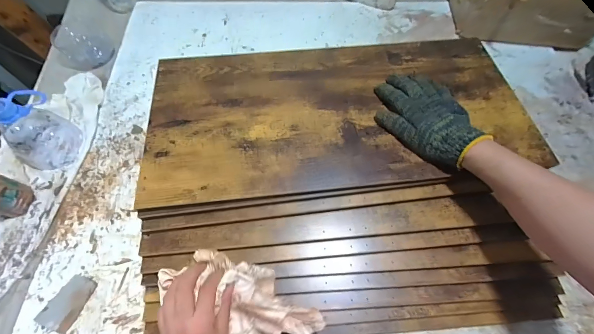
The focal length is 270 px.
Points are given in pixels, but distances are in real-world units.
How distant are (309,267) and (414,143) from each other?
229mm

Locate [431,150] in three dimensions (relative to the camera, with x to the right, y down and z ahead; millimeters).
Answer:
(184, -23, 368)

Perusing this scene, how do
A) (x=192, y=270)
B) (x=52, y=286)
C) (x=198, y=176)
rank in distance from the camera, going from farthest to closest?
(x=52, y=286), (x=198, y=176), (x=192, y=270)

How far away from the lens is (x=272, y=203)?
36.4cm

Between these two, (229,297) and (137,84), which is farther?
(137,84)

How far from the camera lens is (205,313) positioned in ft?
1.010

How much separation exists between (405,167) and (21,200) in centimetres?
62.5

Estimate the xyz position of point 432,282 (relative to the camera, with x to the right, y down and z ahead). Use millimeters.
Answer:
(194, 165, 384)

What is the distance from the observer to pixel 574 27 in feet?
2.330

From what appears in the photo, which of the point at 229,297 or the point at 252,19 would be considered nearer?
the point at 229,297

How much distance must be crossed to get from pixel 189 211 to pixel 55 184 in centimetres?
32.2

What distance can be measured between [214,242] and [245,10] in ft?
2.092

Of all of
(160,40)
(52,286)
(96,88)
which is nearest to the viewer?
(52,286)

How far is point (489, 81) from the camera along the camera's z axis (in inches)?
18.56

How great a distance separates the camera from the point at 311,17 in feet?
2.384

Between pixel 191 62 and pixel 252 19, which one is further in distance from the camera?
pixel 252 19

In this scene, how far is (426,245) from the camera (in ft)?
1.242

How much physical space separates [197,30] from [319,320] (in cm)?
70.4

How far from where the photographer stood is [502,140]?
0.414 metres

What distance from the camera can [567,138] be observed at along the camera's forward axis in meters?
0.533

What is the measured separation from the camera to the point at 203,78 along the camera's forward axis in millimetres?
452

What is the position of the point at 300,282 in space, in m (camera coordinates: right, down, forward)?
(0.005, 0.162, 0.376)

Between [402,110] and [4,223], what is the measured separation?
2.219 feet
